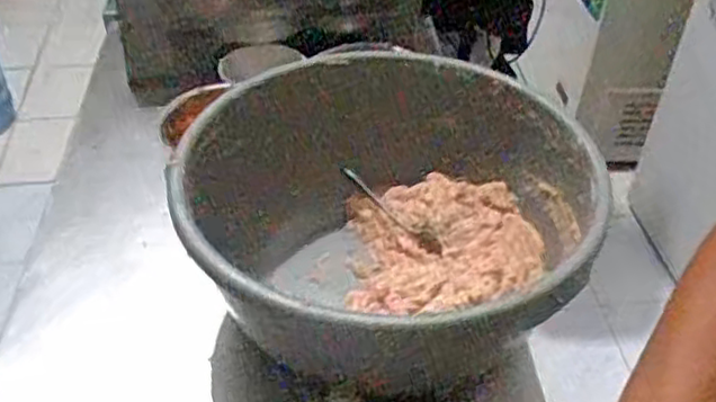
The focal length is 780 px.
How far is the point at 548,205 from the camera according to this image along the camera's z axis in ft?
2.508

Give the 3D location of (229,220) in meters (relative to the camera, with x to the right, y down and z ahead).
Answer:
(-0.131, 0.020, 0.803)

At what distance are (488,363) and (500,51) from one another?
0.977 meters

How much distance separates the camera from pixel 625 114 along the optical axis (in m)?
2.076

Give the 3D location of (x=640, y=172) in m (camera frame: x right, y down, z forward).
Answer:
(0.753, -0.075, 2.051)

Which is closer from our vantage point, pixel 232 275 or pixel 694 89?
pixel 232 275

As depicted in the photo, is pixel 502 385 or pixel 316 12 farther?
pixel 316 12

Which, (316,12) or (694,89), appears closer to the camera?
(316,12)

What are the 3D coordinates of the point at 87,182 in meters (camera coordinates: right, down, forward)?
(-0.339, -0.022, 0.991)

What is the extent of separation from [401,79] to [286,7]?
1.231ft

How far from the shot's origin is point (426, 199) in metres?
0.817

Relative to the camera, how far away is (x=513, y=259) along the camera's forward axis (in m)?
0.743

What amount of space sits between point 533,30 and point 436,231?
104.7cm

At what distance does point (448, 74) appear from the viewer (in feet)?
2.600

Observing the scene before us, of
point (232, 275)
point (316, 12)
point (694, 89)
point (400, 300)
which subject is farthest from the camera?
point (694, 89)

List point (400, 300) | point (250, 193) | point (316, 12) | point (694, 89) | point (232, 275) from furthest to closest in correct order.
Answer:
point (694, 89) > point (316, 12) > point (250, 193) > point (400, 300) > point (232, 275)

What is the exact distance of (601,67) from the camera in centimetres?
200.8

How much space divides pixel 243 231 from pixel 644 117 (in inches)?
61.71

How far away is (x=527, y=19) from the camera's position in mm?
1622

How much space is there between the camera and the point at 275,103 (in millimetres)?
752

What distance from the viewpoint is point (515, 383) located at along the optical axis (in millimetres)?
693

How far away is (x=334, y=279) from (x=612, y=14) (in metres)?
1.532

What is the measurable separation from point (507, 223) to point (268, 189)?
0.805 ft
